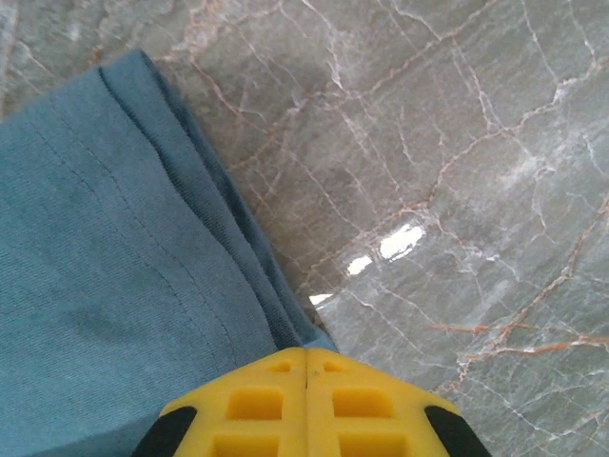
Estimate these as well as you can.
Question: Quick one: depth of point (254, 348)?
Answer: approximately 106 mm

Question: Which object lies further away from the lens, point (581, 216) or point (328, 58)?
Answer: point (581, 216)

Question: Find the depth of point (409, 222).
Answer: approximately 109 mm

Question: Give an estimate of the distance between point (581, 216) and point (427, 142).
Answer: approximately 58 mm

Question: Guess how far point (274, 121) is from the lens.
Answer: approximately 97 mm

